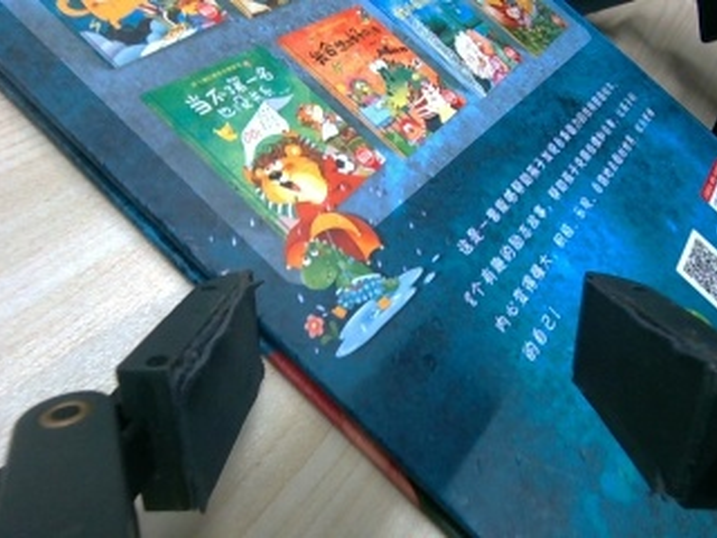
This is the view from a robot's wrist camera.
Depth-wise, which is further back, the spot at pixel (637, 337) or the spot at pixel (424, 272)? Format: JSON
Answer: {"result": "spot at pixel (424, 272)"}
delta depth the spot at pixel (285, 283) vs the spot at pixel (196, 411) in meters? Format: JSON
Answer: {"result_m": 0.051}
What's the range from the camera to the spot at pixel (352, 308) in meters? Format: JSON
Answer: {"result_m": 0.120}
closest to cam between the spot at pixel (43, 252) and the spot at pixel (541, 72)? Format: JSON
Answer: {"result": "spot at pixel (43, 252)"}
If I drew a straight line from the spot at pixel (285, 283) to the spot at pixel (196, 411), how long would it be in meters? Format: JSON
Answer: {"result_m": 0.053}
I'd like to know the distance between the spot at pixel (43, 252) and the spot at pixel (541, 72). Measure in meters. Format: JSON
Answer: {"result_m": 0.178}
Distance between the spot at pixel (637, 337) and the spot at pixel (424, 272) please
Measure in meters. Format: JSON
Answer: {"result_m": 0.062}
